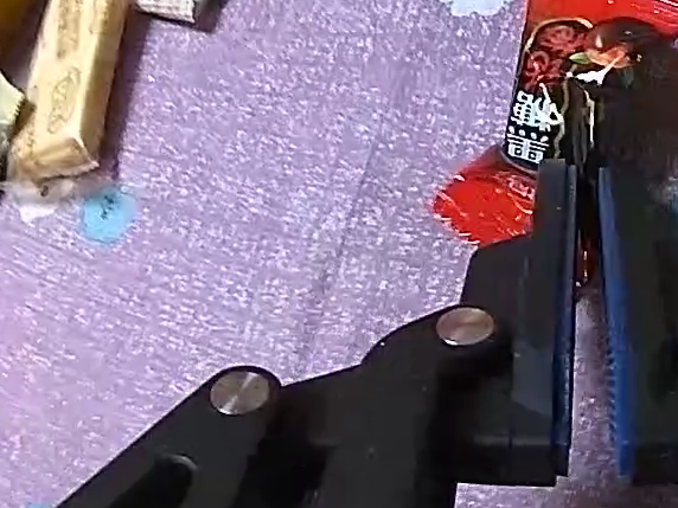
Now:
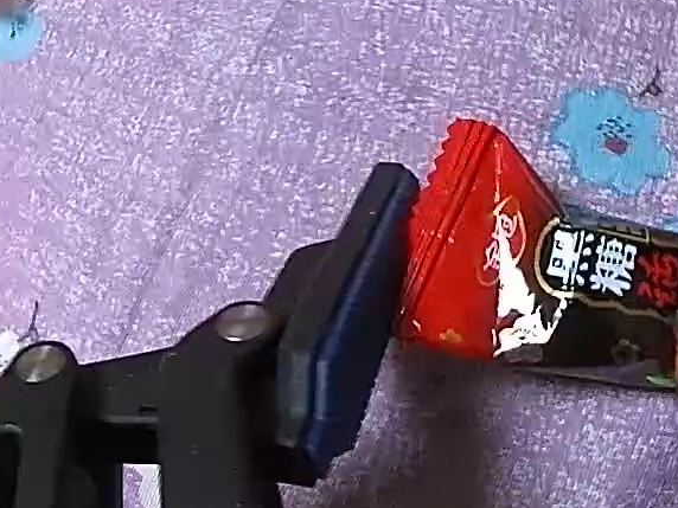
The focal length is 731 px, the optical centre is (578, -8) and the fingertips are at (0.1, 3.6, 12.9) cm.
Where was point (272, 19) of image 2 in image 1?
[363, 169]
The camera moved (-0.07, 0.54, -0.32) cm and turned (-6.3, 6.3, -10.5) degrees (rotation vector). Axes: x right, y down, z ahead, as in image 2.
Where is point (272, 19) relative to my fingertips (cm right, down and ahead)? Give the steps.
Match in image 1: (363, 169)
Lens distortion: too large to triangulate
Depth by eye ~ 14.6 cm
Right of the camera ~ -6.5 cm
Down from the camera ~ 0.6 cm
From the fingertips = (right, down, depth) - fingertips = (-6.5, 0.6, 14.6) - (0.1, 3.6, 12.9) = (-6.6, -3.0, 1.7) cm
Between the fingers? no
